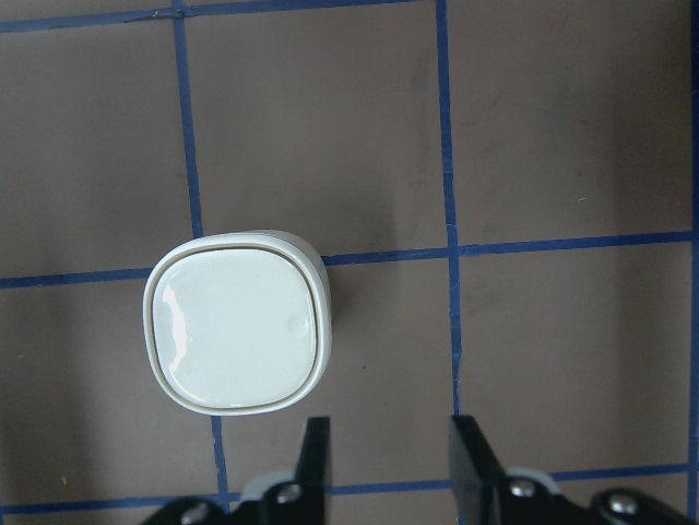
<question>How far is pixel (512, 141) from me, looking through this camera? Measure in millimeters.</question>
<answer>Its depth is about 469mm.</answer>
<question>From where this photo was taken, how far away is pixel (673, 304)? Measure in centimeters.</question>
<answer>About 48.8cm.</answer>
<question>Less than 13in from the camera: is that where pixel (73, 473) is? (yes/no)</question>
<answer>no</answer>
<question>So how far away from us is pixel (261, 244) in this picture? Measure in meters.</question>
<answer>It's roughly 0.343m from the lens.</answer>
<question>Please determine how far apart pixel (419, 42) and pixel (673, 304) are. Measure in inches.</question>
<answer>It's about 13.7in.</answer>
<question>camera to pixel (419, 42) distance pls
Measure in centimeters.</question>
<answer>It's about 45.8cm away.</answer>
